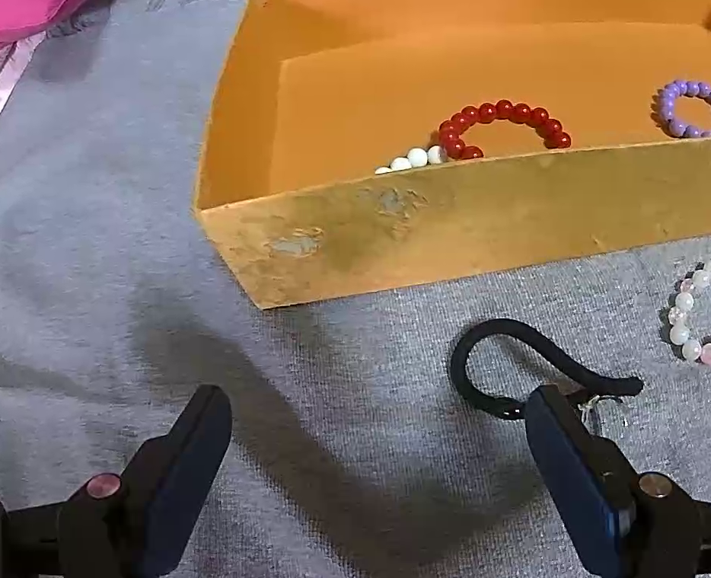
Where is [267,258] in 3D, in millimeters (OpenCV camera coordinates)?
(-30, -10, 159)

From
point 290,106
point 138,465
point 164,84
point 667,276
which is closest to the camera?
point 138,465

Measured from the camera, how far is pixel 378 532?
0.137 m

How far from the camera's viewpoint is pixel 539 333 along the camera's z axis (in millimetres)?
160

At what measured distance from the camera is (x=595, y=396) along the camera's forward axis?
0.141 meters

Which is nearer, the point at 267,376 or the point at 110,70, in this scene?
the point at 267,376

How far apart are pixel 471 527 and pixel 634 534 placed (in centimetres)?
7.8

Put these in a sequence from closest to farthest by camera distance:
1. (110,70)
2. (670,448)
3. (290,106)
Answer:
1. (670,448)
2. (290,106)
3. (110,70)

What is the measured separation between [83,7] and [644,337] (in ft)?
1.867

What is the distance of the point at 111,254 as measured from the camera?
22.5 cm

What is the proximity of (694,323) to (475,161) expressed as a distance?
0.112m

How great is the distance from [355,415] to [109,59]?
41.3cm

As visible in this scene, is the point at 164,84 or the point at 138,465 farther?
the point at 164,84

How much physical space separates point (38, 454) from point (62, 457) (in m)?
0.017

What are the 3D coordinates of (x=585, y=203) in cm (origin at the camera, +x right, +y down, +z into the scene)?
(7.9, -2.9, 14.4)

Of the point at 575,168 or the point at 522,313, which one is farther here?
the point at 522,313

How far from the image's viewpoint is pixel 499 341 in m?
0.164

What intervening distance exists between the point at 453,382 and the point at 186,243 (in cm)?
14.3

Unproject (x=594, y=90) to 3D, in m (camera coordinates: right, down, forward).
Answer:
(0.135, -0.112, 0.222)

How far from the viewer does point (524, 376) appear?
0.506 feet

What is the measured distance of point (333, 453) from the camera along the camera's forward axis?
15.4cm

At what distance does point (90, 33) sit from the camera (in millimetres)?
380

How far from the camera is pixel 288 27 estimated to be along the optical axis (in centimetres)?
26.9
